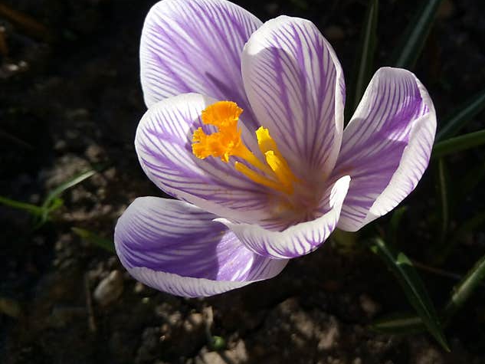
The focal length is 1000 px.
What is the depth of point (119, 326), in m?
0.220
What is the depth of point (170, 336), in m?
0.220
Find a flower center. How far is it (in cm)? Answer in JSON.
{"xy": [239, 149], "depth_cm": 19.0}
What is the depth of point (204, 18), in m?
0.192
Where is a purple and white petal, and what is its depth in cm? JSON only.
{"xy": [185, 250], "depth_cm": 18.9}
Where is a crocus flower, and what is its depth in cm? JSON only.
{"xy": [257, 146], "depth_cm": 20.1}
